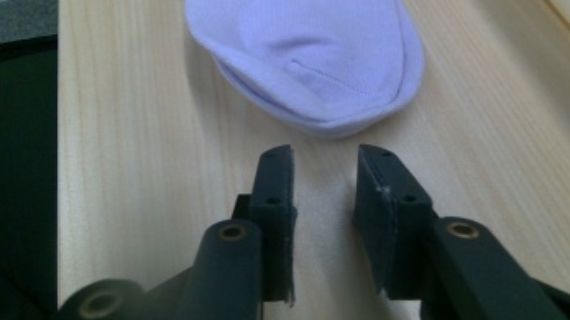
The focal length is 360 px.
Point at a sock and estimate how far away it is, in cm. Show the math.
Position in the image: (299, 22)
Opposite edges: (204, 47), (421, 47)
Size in pixels = 421 − 204 = 217 px
Real size ≈ 7.8 cm
Depth = focal length × real size ÷ size in pixels = 360 × 7.8 ÷ 217 = 12.9 cm
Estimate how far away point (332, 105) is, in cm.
11.5
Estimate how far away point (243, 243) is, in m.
0.065
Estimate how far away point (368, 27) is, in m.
0.134
